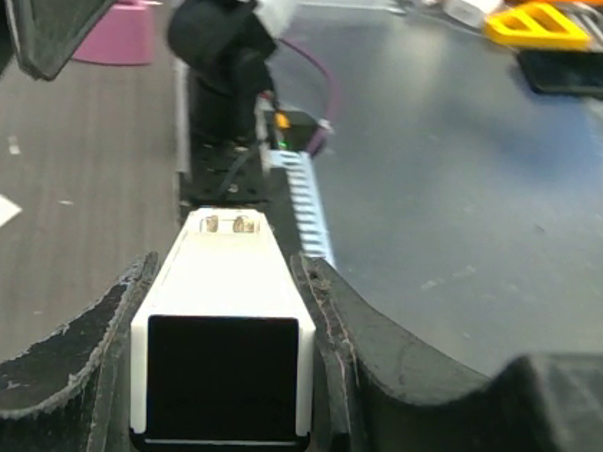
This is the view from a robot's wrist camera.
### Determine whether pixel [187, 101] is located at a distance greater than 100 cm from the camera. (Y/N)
N

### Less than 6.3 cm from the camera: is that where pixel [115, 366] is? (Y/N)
N

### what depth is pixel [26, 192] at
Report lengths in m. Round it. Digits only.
0.52

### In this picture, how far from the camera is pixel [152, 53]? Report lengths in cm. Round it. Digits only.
68

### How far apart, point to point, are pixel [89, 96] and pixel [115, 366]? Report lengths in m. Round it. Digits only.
0.58

